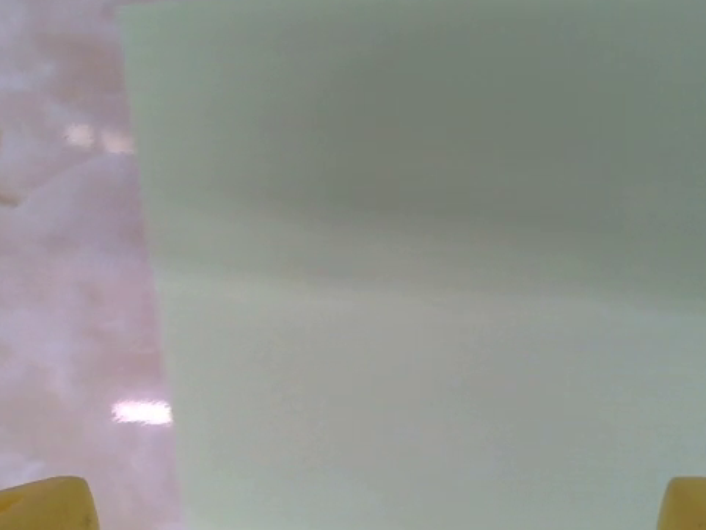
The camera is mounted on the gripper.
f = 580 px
i need the depth for the point at (x=234, y=267)
Roughly is fine. Tell me briefly. -> It's about 15 cm away.
Could you estimate how far the point at (x=50, y=313) is from the camera? Roughly is fine. Tell me briefly. -> The point at (x=50, y=313) sits about 16 cm away.
Which is farther away in this picture, the point at (x=178, y=13) or the point at (x=11, y=392)? Tell me briefly. -> The point at (x=11, y=392) is further away.
Can you measure the point at (x=234, y=267) to the point at (x=442, y=419)? Roughly is fine. Tell me briefly. -> 7 cm
Where along the depth axis is the point at (x=38, y=85), counting from the camera? Roughly is fine. Tell me briefly. -> It's about 14 cm away.
Say the depth of the point at (x=442, y=419). Roughly is fine. Tell me briefly. -> About 15 cm from the camera.
Checking: how far is the point at (x=178, y=13) from the point at (x=50, y=313)? Roughly is fine. Tell me briefly. -> Just about 8 cm.
What's the distance to the point at (x=28, y=382) from the camera position? Roughly is fine. Tell me briefly. -> That's 16 cm.
